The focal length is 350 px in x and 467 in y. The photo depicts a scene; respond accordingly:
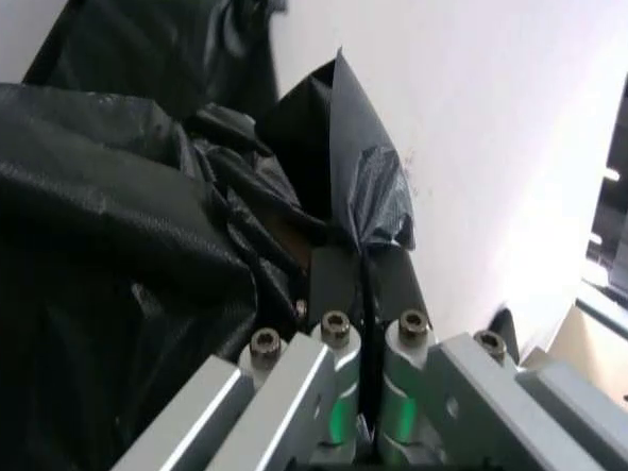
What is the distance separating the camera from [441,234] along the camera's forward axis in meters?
1.089

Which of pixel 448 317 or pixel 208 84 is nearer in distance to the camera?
pixel 208 84

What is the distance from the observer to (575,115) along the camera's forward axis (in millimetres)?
1597

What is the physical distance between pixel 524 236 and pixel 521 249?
0.138 meters

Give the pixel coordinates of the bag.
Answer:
(345, 160)

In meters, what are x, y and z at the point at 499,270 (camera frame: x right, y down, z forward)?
(0.838, 0.118, 1.512)

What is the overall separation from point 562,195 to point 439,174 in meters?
1.413

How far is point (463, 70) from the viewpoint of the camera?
86.4 centimetres

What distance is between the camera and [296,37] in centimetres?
52.5

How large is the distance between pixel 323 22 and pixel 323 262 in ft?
1.674

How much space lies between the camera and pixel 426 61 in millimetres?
755

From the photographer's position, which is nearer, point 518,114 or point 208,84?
point 208,84

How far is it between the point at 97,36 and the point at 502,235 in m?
1.589

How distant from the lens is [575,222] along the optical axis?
5.487 ft

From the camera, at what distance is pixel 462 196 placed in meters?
1.108

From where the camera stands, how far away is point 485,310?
4.662ft

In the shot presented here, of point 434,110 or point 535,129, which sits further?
point 535,129

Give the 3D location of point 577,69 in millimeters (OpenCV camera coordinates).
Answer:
(1113, -525, 1404)
